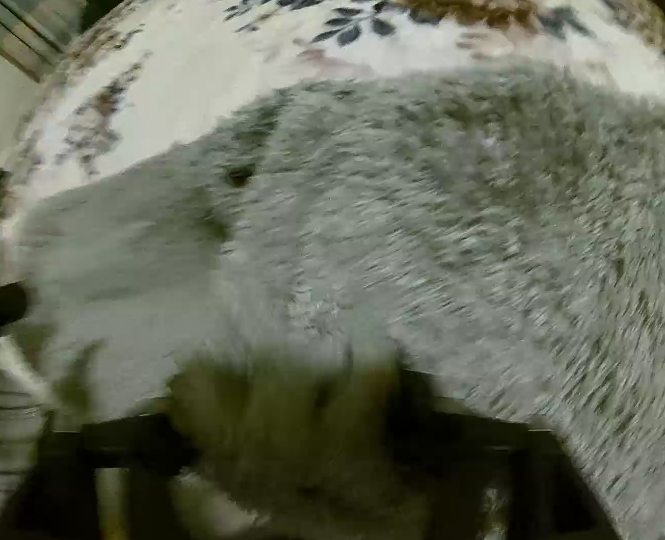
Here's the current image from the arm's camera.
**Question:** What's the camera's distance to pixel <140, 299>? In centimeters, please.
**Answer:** 23.2 centimeters.

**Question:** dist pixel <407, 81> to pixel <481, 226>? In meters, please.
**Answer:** 0.120 meters.

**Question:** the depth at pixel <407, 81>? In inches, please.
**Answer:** 7.7 inches.

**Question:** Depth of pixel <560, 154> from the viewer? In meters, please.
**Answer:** 0.153 meters.

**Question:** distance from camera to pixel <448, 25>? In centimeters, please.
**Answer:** 23.7 centimeters.

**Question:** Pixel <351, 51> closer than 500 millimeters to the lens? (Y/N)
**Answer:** Y.

